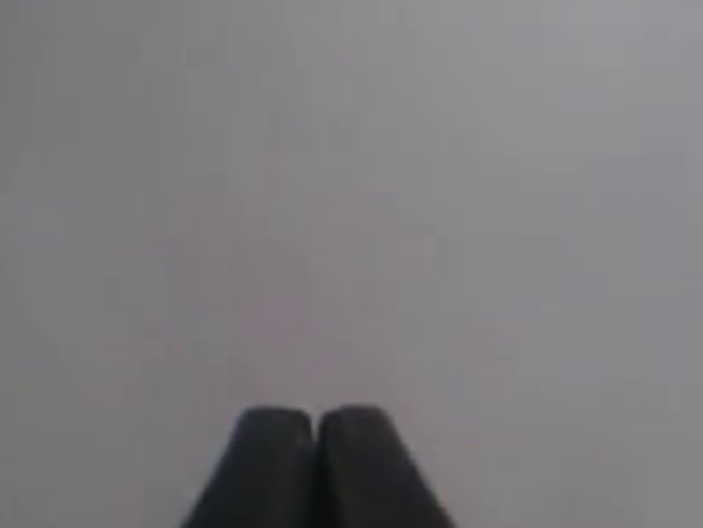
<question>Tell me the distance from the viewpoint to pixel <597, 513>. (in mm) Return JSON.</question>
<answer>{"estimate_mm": 702}</answer>
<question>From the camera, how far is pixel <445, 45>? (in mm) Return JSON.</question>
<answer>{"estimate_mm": 636}</answer>
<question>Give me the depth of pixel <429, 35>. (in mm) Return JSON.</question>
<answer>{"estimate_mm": 636}</answer>
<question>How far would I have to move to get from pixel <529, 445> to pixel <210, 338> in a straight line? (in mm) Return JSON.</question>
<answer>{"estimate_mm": 185}</answer>
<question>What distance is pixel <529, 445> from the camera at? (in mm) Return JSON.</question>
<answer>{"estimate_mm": 700}</answer>
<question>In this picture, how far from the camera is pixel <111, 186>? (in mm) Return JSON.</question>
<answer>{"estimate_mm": 718}</answer>
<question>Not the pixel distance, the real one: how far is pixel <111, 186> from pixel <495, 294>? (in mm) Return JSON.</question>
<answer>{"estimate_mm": 221}</answer>
